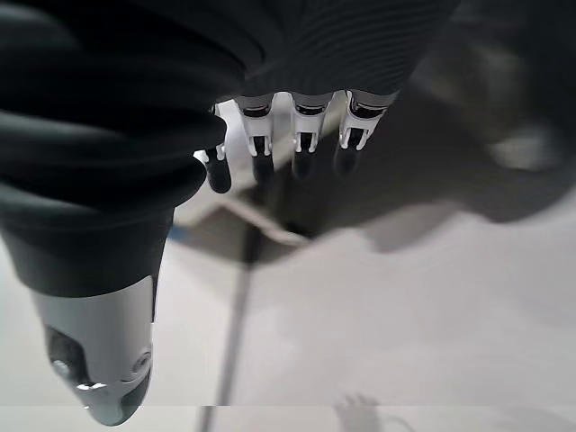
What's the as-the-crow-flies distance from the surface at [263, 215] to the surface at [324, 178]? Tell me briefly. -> Approximately 9.1 in.
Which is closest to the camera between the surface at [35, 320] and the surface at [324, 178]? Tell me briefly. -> The surface at [35, 320].
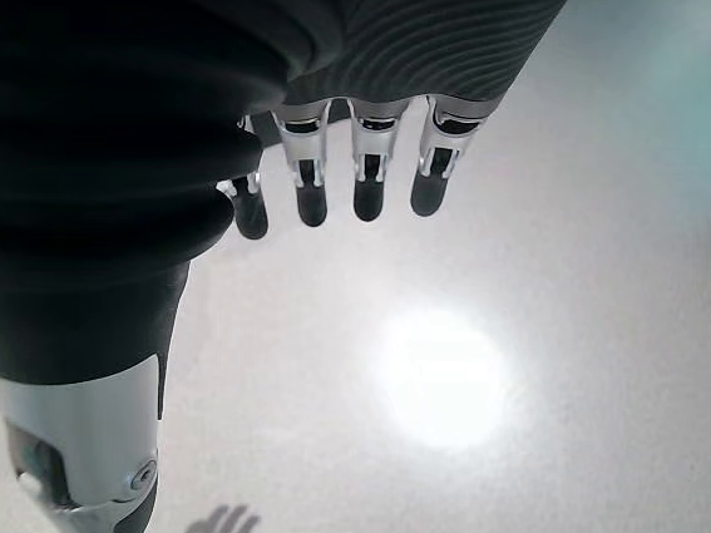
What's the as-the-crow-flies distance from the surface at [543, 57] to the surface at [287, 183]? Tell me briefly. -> Approximately 21.1 in.
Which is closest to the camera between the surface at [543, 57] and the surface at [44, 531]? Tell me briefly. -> The surface at [44, 531].
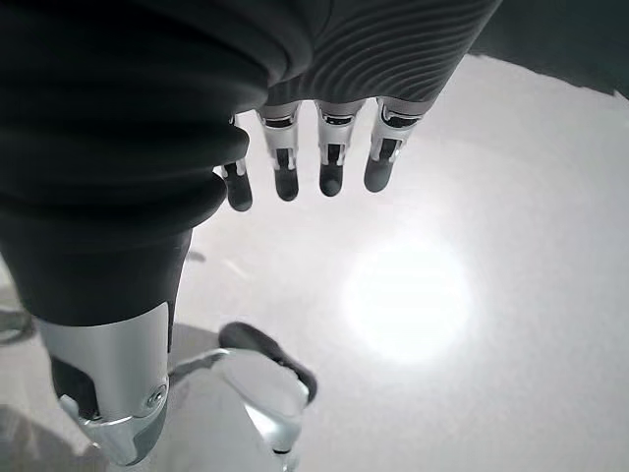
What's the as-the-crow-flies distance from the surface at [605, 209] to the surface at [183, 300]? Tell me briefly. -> Approximately 26.4 in.
